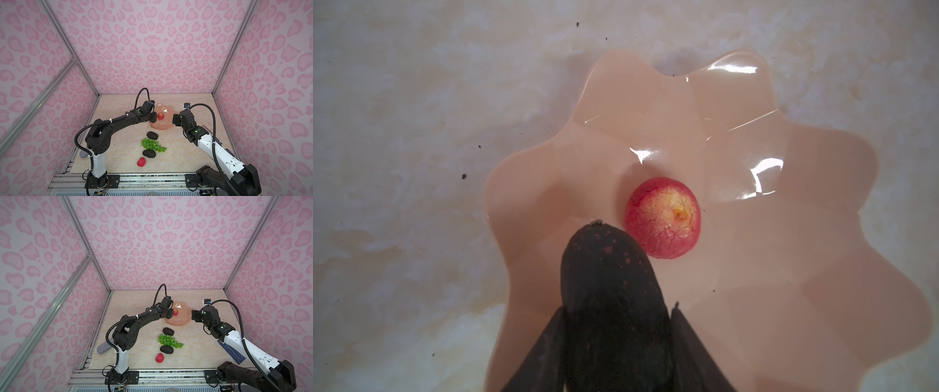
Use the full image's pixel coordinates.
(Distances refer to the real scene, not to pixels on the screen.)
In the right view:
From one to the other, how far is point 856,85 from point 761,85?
196mm

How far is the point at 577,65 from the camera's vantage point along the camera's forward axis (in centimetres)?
20.6

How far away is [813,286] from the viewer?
156 millimetres

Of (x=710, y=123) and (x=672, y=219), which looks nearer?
(x=672, y=219)

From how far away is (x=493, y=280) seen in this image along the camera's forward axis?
0.163 meters

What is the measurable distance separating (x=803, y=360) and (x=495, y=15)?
35.5 cm

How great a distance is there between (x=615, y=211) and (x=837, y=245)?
157 mm

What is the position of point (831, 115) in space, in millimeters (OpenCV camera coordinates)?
(226, -78, 232)

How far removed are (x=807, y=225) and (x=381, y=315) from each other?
30.7 centimetres

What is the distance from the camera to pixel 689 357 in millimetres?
68

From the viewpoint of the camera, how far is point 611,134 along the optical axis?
0.156m

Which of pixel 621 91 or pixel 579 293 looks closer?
pixel 579 293

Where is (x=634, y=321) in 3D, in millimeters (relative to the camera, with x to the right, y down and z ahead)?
(6, 40, 74)

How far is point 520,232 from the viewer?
12.3cm

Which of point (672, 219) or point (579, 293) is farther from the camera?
point (672, 219)

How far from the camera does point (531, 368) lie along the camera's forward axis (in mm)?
64

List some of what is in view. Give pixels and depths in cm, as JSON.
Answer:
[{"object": "small round red-yellow fruit", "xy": [662, 217], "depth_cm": 13.6}, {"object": "peach-pink scalloped fruit bowl", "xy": [821, 237], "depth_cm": 15.6}, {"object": "dark avocado", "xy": [607, 278], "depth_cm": 8.2}]

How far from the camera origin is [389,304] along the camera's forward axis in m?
0.152
